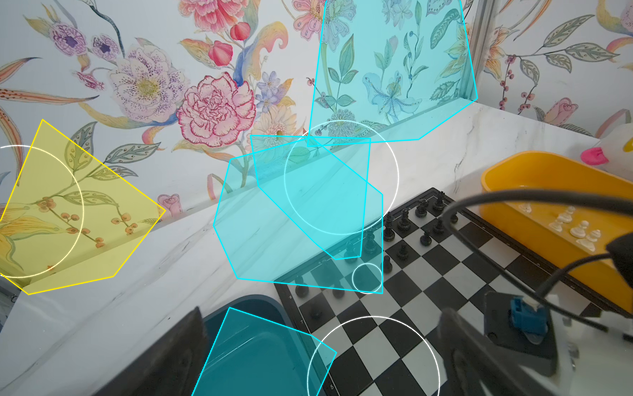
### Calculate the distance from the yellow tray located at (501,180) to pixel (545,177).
7.2 centimetres.

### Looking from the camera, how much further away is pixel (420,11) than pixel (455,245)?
23.8 centimetres.

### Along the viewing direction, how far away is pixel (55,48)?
34.5 centimetres.

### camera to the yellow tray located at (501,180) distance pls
40.7 centimetres.

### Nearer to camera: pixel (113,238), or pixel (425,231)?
Pixel (425,231).

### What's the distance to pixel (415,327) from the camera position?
27.5 centimetres.

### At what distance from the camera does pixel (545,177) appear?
40.0 centimetres.

